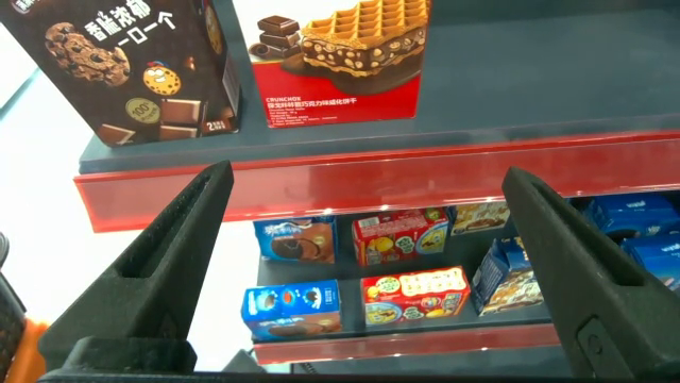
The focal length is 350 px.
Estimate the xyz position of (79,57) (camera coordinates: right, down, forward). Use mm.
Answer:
(-129, -69, 171)

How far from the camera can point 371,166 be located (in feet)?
0.68

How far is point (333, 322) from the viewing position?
476 mm

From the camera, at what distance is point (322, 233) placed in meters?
0.54

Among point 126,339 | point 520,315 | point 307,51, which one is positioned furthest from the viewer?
point 520,315

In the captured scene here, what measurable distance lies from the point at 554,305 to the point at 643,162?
0.581 ft

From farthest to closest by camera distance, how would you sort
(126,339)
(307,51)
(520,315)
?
(520,315) → (307,51) → (126,339)

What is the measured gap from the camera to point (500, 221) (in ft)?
1.90

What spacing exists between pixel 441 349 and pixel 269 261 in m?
0.30

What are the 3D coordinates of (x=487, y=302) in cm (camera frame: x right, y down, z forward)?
(20.6, 14.6, 47.8)

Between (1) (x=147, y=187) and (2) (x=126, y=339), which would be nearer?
(2) (x=126, y=339)

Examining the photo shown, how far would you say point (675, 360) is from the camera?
0.207 feet

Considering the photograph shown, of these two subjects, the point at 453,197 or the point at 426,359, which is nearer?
the point at 453,197

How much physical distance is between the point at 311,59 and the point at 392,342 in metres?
0.44

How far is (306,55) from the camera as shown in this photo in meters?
0.18

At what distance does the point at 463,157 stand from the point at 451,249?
1.322 feet

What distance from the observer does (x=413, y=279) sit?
473 mm

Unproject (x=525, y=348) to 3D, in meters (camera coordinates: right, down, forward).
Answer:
(0.278, 0.225, 0.510)

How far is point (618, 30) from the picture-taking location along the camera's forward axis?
0.27 m

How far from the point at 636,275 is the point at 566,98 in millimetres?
182

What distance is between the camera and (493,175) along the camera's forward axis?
0.697 ft

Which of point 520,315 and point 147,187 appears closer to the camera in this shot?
point 147,187

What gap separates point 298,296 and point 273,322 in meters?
0.05
